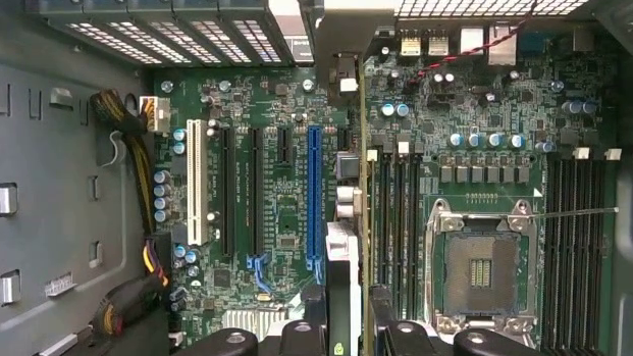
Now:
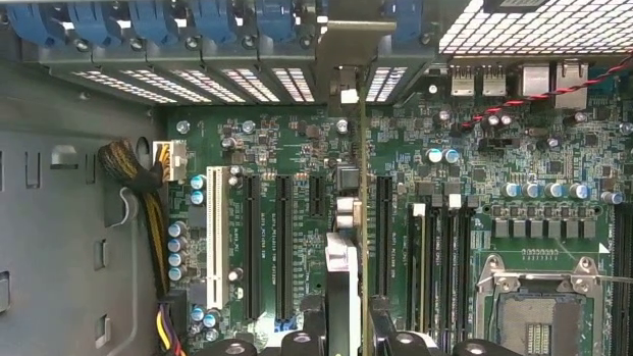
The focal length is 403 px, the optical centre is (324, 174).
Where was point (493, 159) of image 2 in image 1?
[440, 114]
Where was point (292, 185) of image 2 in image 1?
[263, 137]
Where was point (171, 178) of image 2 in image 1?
[156, 128]
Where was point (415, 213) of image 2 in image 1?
[368, 158]
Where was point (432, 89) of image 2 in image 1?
[385, 50]
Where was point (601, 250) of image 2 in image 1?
[536, 194]
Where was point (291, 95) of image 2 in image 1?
[259, 55]
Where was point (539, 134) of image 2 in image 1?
[481, 91]
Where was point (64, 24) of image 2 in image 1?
out of view
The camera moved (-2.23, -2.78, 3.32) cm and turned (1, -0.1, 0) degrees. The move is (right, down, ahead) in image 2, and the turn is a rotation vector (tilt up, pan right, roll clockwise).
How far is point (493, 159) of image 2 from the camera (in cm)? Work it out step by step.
Same point in image 1: (440, 114)
Lens distortion: small
Without the rotation = (440, 114) rotated by (-1, 0.1, 0) degrees = (440, 121)
Shift in x = 440 − 493 = -53 px
Pixels from centre = 440 − 324 = 116 px
Depth = (focal length × move right − pixels from centre × move ahead) / shift = (403 × (-2.23) − 116 × 3.32) / (-53) = (-898.69 − 385.12) / (-53) = -1283.81 / (-53) = 24.2 cm
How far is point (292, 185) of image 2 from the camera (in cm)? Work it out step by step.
Same point in image 1: (263, 137)
Lens distortion: small
Without the rotation = (263, 137) rotated by (-1, 0.1, 0) degrees = (264, 144)
Shift in y = 144 − 185 = -41 px
Pixels from centre = 144 − 174 = -30 px
Depth = (focal length × move down − pixels from centre × move ahead) / shift = (403 × (-2.78) − (-30) × 3.32) / (-41) = (-1120.34 − (-99.6)) / (-41) = -1020.74 / (-41) = 24.9 cm
